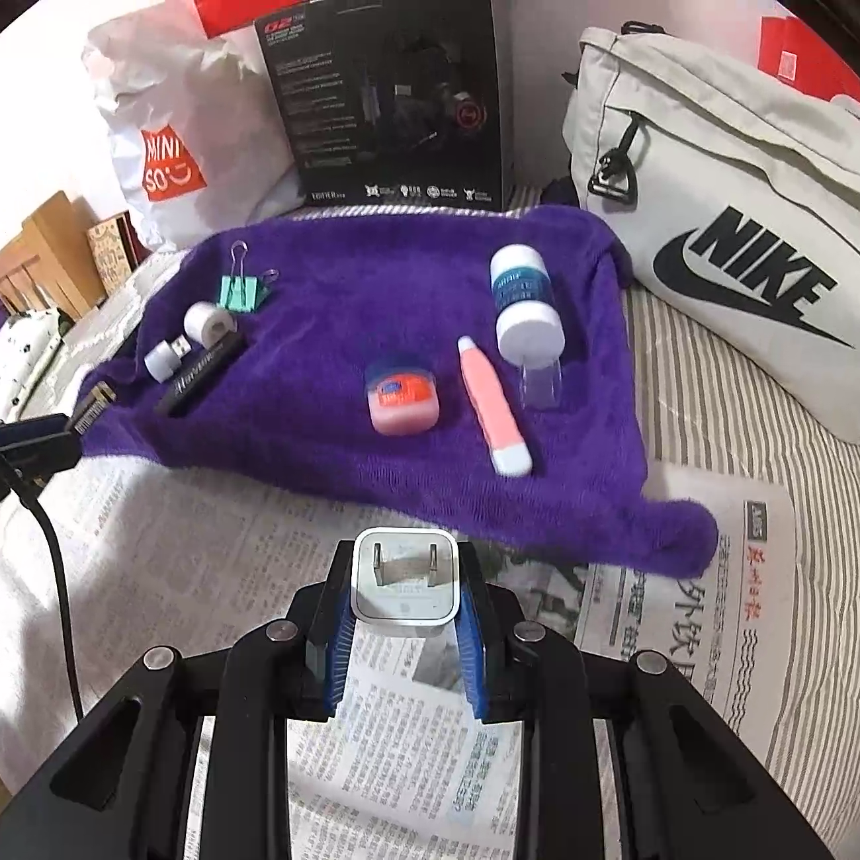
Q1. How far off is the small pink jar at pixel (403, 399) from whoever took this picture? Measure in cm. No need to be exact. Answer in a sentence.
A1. Looking through the camera, the small pink jar at pixel (403, 399) is about 19 cm away.

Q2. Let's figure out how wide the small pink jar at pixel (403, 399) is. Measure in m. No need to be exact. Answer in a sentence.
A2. Edge to edge, the small pink jar at pixel (403, 399) spans 0.03 m.

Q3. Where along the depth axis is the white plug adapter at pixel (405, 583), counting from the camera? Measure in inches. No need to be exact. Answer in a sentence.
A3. The white plug adapter at pixel (405, 583) appears at a camera distance of 4 in.

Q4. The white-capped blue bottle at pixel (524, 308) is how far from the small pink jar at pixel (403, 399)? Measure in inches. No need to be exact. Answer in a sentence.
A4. The direct distance between the small pink jar at pixel (403, 399) and the white-capped blue bottle at pixel (524, 308) works out to 3 in.

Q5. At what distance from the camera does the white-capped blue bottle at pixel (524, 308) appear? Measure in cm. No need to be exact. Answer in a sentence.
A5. Seen from the camera, the white-capped blue bottle at pixel (524, 308) lies at a depth of 19 cm.

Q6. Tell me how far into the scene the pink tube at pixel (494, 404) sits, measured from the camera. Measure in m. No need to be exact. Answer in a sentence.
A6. The pink tube at pixel (494, 404) has a depth from the camera of 0.19 m.

